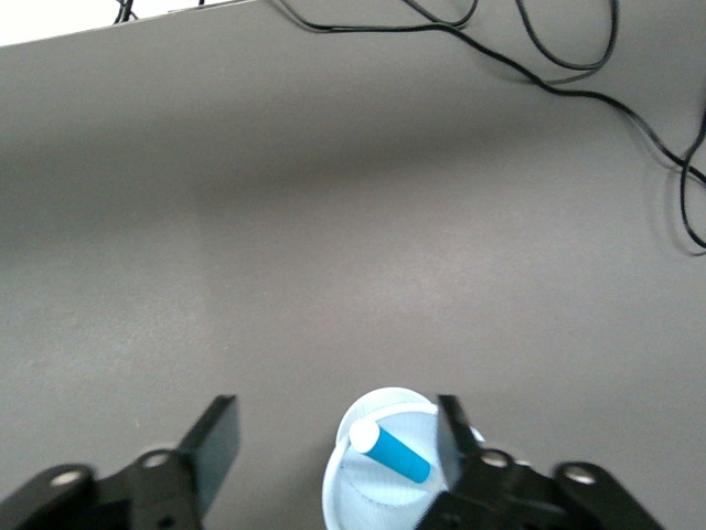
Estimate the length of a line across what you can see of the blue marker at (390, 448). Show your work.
Real size ~ 1.5 cm
Endpoints: (381, 462), (398, 439)
Size in pixels = sqrt((398 - 381)**2 + (462 - 439)**2) = 29 px
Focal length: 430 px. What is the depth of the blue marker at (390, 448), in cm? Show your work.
Distance from the camera = focal length * real size / size in pixels = 430 * 1.5 / 29 = 22.2 cm
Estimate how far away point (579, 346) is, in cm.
32.5
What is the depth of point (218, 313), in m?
0.328
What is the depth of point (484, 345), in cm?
32.5
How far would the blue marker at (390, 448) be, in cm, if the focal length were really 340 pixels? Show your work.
Distance from the camera = focal length * real size / size in pixels = 340 * 1.5 / 29 = 17.6 cm
